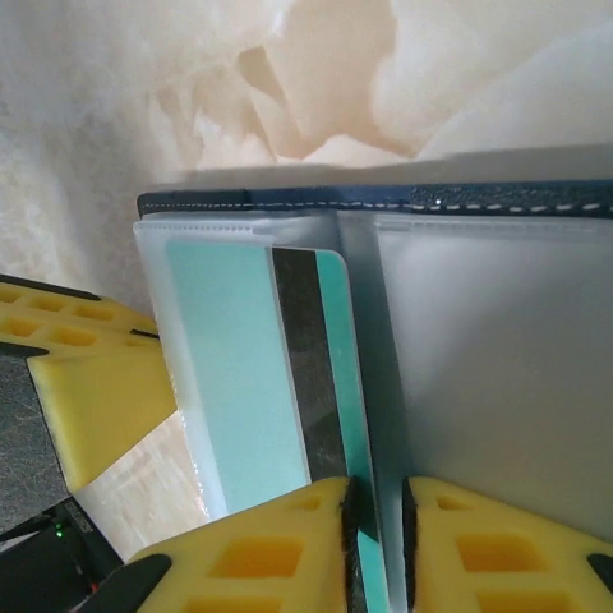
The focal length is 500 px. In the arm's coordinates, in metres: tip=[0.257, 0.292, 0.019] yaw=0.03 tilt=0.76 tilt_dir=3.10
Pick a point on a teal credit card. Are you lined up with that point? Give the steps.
Teal credit card: pixel (266, 312)
Spot straight below the gripper: (381, 501)
Error right in the image ~ -0.026 m
Error up in the image ~ 0.032 m
Image right, in the arm's axes = (cos(yaw), sin(yaw)) = (cos(0.03), sin(0.03)) = (1.000, 0.030)
Image up, in the arm's axes = (-sin(yaw), cos(yaw)) = (-0.030, 1.000)
Move = error right * image right + error up * image up = -0.026 * (1.000, 0.030) + 0.032 * (-0.030, 1.000) = (-0.027, 0.031) m
Goal = tip + move = (0.257, 0.292) + (-0.027, 0.031) = (0.230, 0.323) m
Length of the move = sqrt((-0.027)**2 + 0.031**2) = 0.041 m
Lined up (within 0.02 m)? 0.041 >= 0.02, so no
